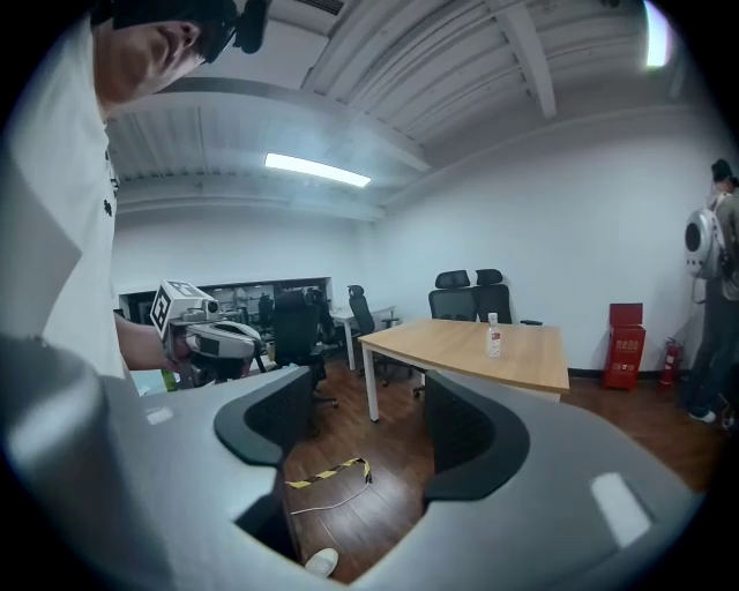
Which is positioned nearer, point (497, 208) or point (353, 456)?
point (353, 456)

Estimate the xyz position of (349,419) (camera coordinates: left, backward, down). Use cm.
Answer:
(14.7, -102.4, 84.6)

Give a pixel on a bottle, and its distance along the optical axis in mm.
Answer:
[493,336], 558 mm

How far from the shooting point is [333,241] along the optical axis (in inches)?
106.47

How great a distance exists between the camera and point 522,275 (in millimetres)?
1306

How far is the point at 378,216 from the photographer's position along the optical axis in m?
2.460

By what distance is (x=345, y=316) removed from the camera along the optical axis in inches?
76.15

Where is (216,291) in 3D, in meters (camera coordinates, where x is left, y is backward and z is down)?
(1.965, -1.791, -0.035)

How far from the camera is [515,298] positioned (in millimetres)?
1376

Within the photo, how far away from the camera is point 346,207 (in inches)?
84.17

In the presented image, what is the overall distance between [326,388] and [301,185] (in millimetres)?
2193

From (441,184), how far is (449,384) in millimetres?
2244

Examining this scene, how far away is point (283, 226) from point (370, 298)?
1.765m

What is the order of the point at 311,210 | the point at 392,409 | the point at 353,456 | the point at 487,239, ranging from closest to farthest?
the point at 353,456 < the point at 392,409 < the point at 487,239 < the point at 311,210

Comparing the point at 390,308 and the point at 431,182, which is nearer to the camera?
the point at 431,182

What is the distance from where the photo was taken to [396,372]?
64.77 inches

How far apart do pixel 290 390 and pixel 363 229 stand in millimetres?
3060

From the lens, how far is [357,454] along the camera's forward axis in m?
0.741
